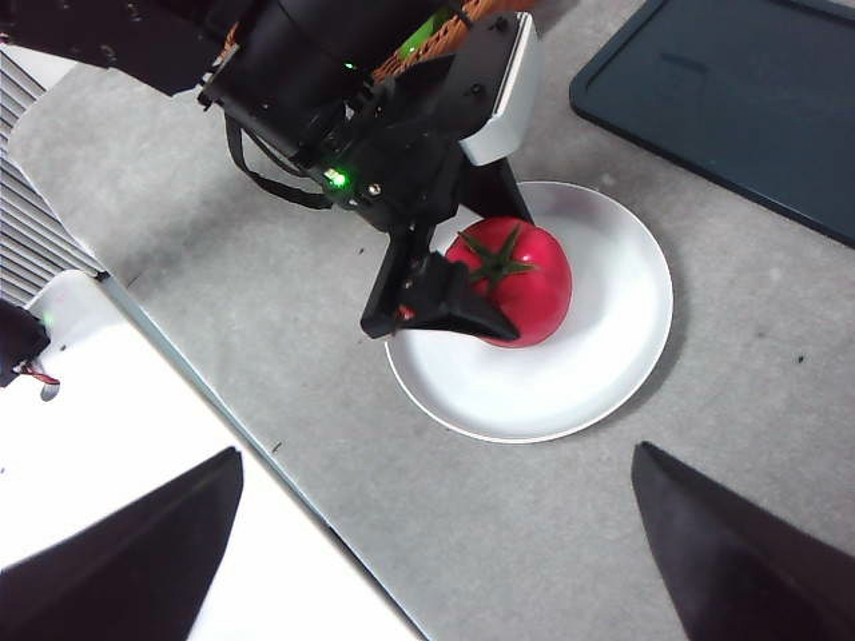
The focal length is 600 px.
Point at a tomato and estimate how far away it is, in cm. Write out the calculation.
Position in the image: (517, 266)
Opposite edges: (489, 218), (543, 338)
Apparent size = √((543 - 489)² + (338 - 218)²) = 132 px
Actual size ≈ 7.8 cm
Distance from the camera = focal length · actual size / apparent size = 600 · 7.8 / 132 = 35.5 cm
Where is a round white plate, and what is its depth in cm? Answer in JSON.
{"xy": [548, 390], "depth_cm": 37.0}
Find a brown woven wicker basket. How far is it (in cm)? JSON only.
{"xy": [449, 36], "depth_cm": 45.0}
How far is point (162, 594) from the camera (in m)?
0.093
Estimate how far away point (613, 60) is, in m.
0.464
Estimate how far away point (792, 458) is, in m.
0.321
